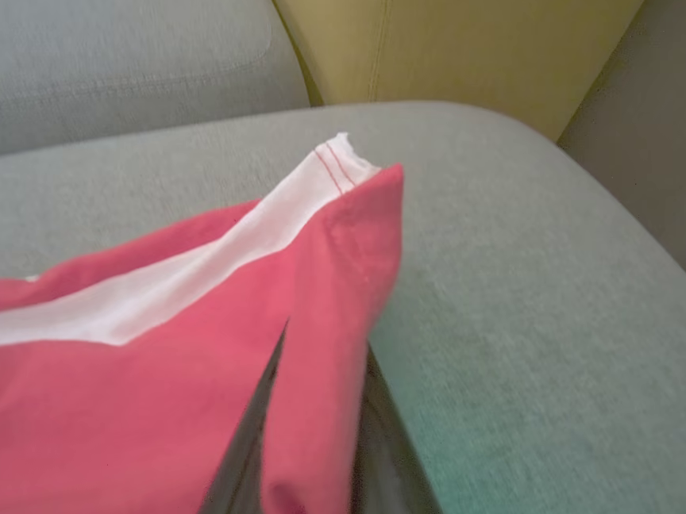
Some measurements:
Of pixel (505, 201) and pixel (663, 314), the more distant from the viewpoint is pixel (505, 201).
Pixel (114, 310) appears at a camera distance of 5.7 inches.
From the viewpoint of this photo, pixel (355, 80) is 16.2 inches away.
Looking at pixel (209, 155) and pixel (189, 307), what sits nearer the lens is pixel (189, 307).
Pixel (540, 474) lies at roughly 5.2 inches from the camera.
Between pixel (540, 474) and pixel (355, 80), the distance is 15.0 inches.
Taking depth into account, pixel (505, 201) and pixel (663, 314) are 3.6 inches apart.
